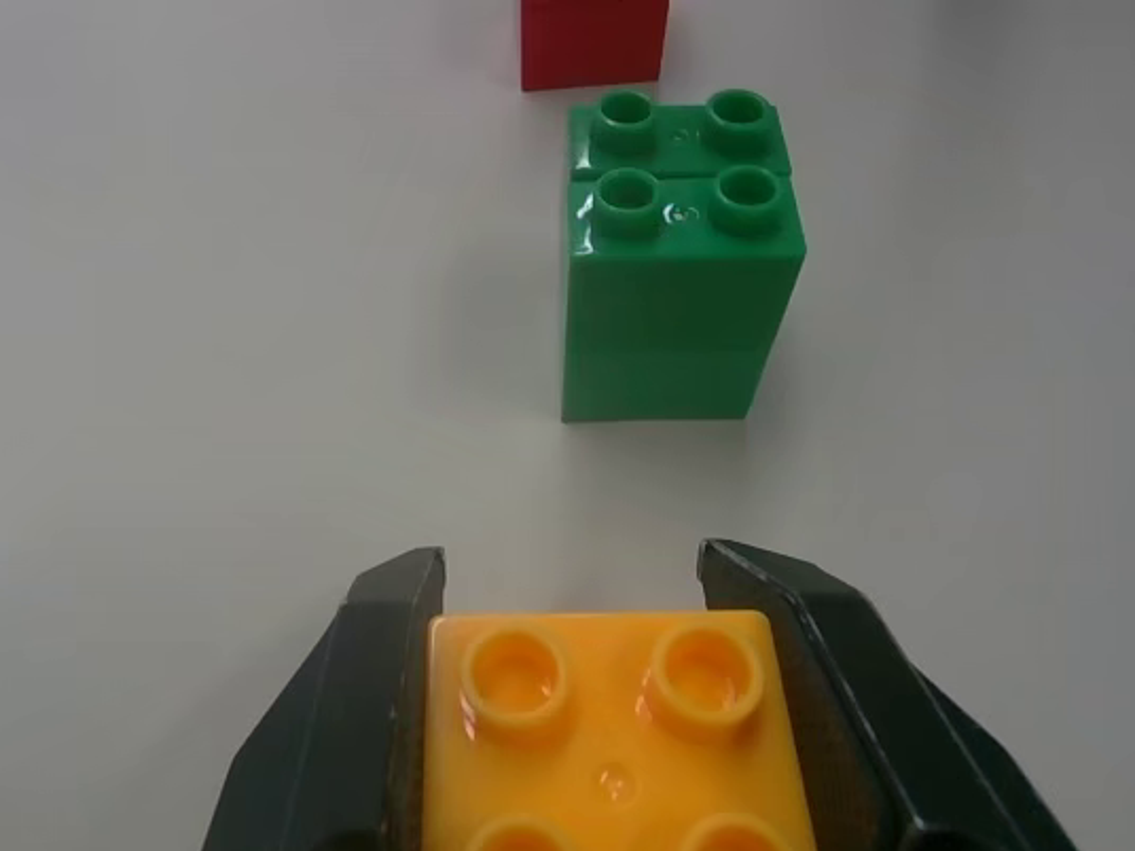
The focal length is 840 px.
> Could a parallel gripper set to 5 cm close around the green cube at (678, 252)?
Yes.
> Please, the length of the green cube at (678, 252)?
Around 4.6 cm.
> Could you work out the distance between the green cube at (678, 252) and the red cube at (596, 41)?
Around 9.3 cm.
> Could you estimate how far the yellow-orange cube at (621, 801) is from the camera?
Around 7.0 cm.
